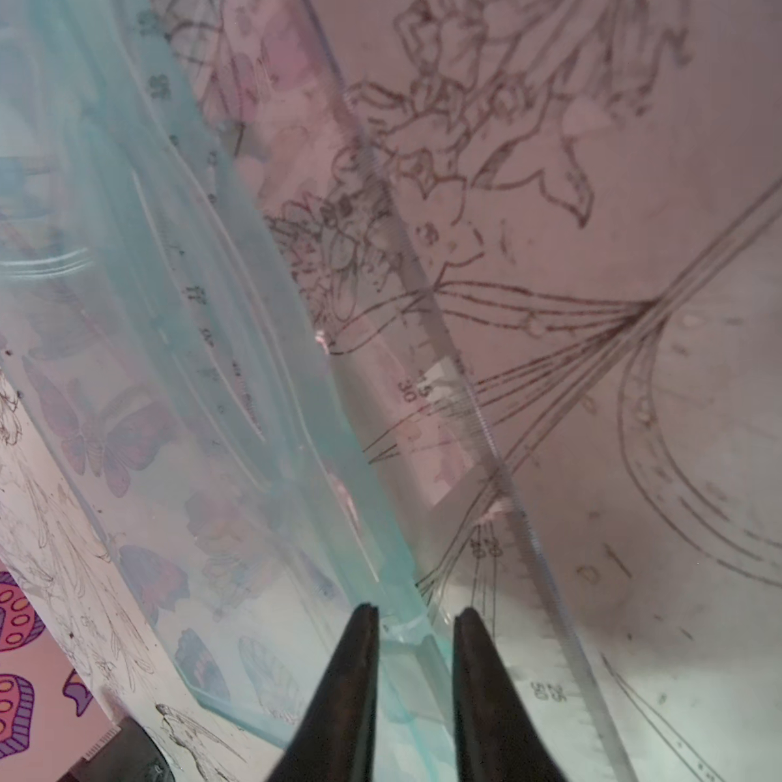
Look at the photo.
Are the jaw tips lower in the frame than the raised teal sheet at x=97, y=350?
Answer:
Yes.
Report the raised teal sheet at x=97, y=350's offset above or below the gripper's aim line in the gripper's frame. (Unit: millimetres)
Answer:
Up: 23 mm.
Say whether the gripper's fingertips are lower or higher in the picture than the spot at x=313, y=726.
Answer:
Higher.
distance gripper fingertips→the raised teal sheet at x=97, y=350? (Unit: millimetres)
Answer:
Roughly 153 mm.
